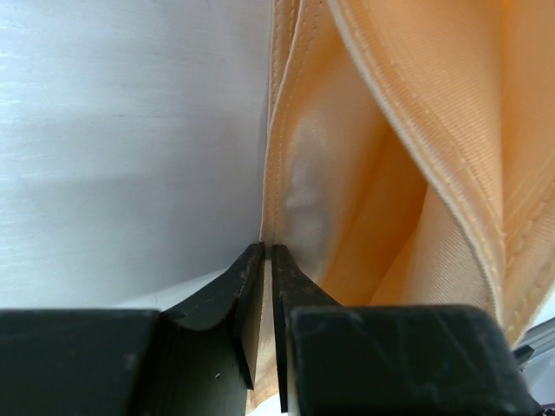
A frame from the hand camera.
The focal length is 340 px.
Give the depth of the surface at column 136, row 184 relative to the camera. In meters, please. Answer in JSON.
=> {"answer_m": 0.109}
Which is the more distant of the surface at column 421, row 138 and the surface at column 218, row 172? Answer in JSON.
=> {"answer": "surface at column 218, row 172"}
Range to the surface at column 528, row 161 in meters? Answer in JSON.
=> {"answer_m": 0.115}
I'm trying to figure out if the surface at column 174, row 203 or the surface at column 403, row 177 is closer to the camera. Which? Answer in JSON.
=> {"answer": "surface at column 174, row 203"}
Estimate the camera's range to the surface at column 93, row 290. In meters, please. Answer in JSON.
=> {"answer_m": 0.121}
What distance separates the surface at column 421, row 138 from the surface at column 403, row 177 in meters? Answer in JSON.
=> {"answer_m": 0.047}
